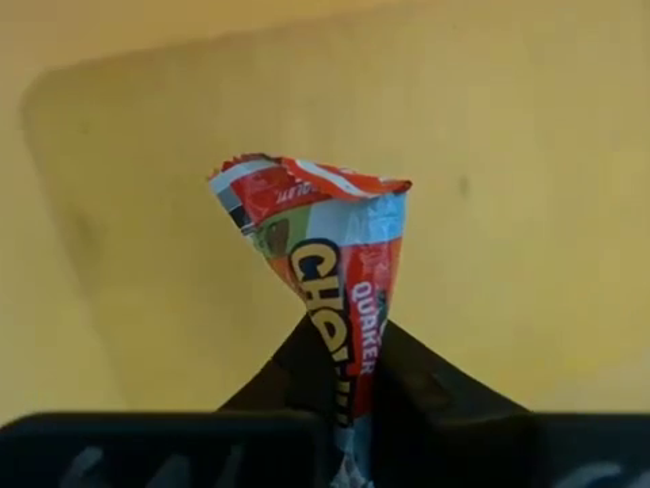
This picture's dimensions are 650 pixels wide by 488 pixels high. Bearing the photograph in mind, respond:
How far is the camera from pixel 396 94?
0.148 meters

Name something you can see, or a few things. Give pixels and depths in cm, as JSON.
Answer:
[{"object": "red-orange wrapped granola bar", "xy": [328, 237], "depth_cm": 7.1}, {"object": "wrapper", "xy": [351, 319], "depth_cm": 7.4}]

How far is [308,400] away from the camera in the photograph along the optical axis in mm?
61

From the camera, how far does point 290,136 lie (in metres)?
0.141

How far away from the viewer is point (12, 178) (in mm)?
120

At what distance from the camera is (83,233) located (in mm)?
130

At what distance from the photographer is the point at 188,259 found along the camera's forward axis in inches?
5.57

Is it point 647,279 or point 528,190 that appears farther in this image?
point 647,279

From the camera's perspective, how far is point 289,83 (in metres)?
0.137

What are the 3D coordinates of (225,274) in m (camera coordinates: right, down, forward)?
(-0.034, 0.010, 0.146)

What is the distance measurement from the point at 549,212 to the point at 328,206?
0.139 metres

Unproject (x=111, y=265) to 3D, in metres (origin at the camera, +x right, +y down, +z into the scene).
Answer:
(-0.068, 0.007, 0.135)

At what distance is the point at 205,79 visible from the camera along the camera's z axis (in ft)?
0.423

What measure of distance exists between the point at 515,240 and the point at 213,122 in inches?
4.85

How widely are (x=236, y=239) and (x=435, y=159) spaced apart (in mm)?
75

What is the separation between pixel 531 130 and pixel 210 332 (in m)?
0.138

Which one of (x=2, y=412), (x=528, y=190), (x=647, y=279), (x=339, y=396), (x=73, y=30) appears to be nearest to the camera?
(x=339, y=396)

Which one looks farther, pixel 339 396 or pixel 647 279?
pixel 647 279
